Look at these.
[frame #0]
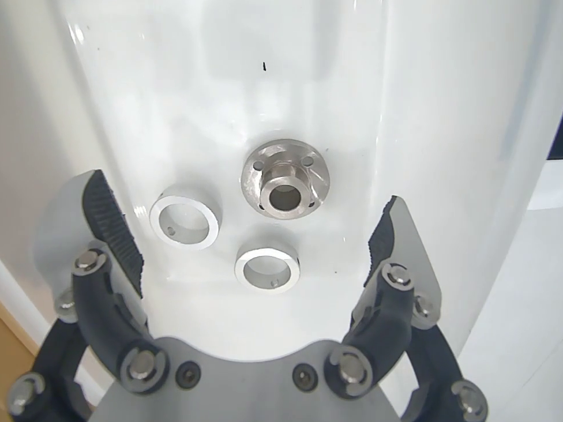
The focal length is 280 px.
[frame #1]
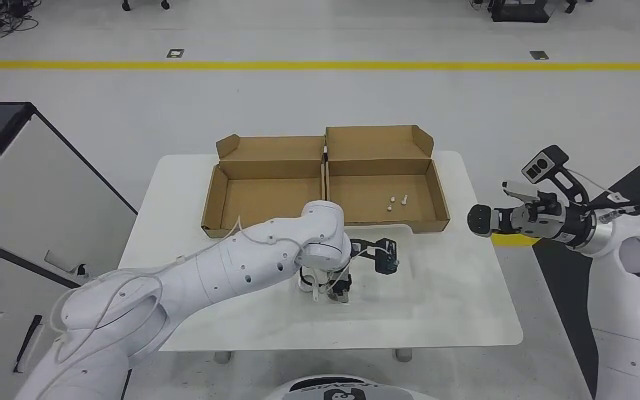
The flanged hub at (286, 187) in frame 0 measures 2.2 inches across.
